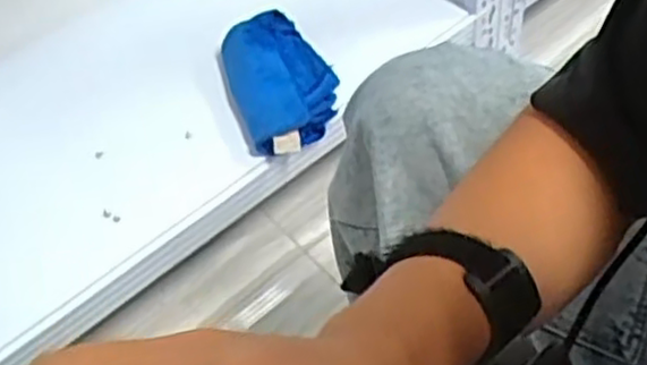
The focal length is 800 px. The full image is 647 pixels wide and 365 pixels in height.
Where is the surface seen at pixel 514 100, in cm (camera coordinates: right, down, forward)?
(12.4, -5.3, 51.1)

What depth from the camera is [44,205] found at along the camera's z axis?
3.234 ft

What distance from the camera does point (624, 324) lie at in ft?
1.651

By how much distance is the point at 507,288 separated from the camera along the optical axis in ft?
1.089

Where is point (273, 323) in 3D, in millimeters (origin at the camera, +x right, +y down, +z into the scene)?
(-61, 174, 989)

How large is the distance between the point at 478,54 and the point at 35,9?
0.903 m

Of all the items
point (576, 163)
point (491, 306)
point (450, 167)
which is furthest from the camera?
point (450, 167)

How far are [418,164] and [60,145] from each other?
0.628 metres

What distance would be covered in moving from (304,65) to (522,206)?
1.979 ft

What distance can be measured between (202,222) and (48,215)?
20.7 cm

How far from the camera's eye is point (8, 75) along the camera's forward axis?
1.044 metres

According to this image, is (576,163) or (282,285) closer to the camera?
(576,163)

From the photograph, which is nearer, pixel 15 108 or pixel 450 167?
pixel 450 167

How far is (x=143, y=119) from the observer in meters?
0.987

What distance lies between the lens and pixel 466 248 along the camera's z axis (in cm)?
33.7

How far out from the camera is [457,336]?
304 mm

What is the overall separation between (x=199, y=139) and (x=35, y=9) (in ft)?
1.455

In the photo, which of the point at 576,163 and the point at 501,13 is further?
the point at 501,13

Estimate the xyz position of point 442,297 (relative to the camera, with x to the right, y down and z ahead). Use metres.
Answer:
(0.047, 0.045, 0.312)

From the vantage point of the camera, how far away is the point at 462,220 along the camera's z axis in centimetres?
38.2

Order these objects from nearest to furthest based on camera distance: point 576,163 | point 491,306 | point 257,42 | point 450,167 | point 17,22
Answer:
point 491,306 → point 576,163 → point 450,167 → point 257,42 → point 17,22

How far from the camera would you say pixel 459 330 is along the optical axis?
1.005ft

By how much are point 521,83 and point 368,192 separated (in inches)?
5.11
